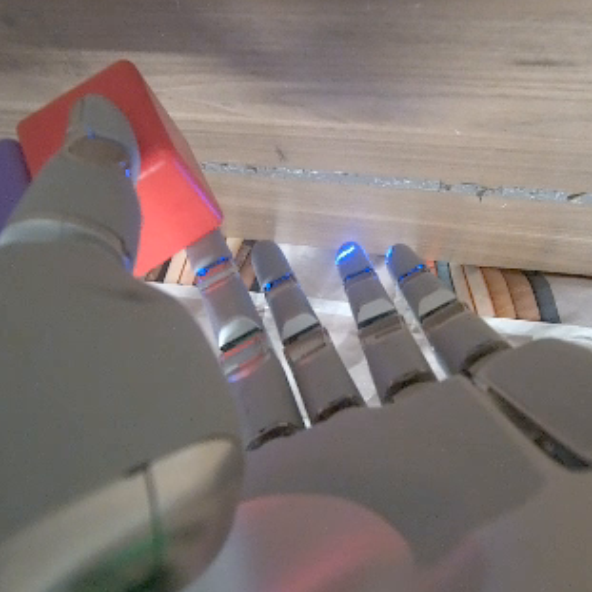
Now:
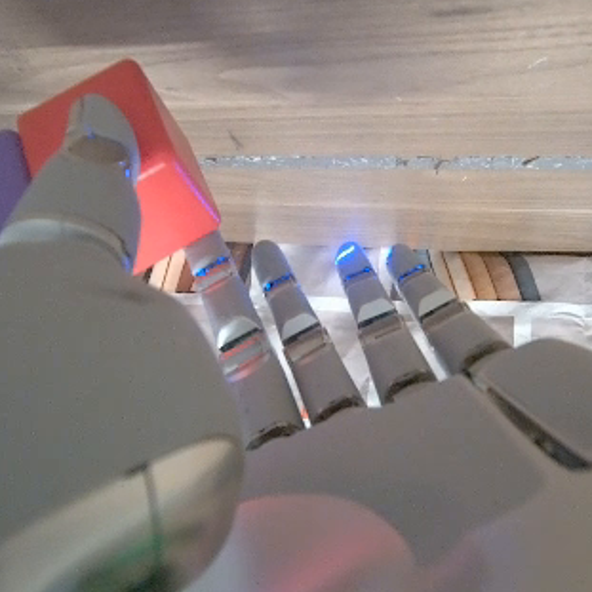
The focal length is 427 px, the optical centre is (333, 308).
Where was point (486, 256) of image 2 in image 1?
[507, 273]
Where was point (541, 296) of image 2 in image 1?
[560, 318]
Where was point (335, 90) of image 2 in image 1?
[395, 119]
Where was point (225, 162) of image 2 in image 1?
[265, 172]
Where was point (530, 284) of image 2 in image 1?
[550, 305]
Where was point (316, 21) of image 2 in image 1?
[393, 59]
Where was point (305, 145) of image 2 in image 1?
[350, 164]
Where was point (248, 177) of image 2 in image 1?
[284, 187]
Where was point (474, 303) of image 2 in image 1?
[493, 320]
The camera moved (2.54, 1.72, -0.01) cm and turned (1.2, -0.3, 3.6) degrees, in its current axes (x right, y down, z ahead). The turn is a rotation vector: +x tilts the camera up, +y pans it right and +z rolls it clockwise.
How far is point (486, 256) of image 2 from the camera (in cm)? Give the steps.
Match in image 1: (507, 273)
Lens distortion: small
With the camera's turn undone = (507, 273) rotated by (-1.2, 0.3, -3.6) degrees = (507, 271)
Disparity in x = 507 - 486 = 21 px
Pixels from centre = 507 - 333 = 174 px
Depth = (focal length * move right - pixels from centre * move ahead) / disparity = (427 * 2.54 - 174 * (-0.01)) / 21 = (1084.58 - (-1.74)) / 21 = 1086.32 / 21 = 51.7 cm
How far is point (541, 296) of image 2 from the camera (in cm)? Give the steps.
Match in image 1: (560, 318)
Lens distortion: small
With the camera's turn undone = (560, 318) rotated by (-1.2, 0.3, -3.6) degrees = (563, 313)
Disparity in x = 563 - 541 = 22 px
Pixels from centre = 563 - 333 = 230 px
Depth = (focal length * move right - pixels from centre * move ahead) / disparity = (427 * 2.54 - 230 * (-0.01)) / 22 = (1084.58 - (-2.3)) / 22 = 1086.88 / 22 = 49.4 cm
